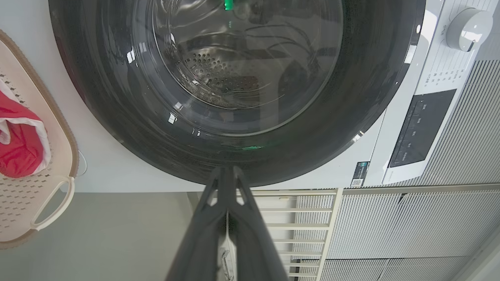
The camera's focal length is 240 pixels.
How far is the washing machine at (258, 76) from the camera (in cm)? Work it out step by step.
Actual span: about 61.3 cm
Opposite edges: (69, 76), (467, 76)
Span in pixels = 467 - 69 = 398 px
Depth = focal length * actual span / span in pixels = 240 * 61.3 / 398 = 37.0 cm
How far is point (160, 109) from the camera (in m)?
0.401
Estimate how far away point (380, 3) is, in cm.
27.7
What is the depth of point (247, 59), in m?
0.384
